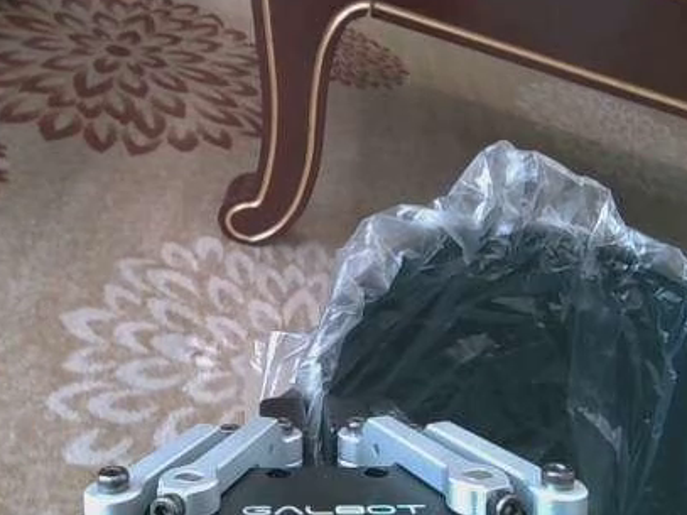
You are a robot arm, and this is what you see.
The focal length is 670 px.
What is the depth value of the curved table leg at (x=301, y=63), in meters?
0.651 meters.
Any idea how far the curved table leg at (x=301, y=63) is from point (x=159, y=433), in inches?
14.7 inches.
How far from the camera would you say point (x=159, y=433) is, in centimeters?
56.1 centimeters.
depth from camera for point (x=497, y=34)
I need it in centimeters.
62.8 centimeters.
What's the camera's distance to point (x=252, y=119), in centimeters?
101.6 centimeters.
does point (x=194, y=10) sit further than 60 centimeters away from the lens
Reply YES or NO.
YES.
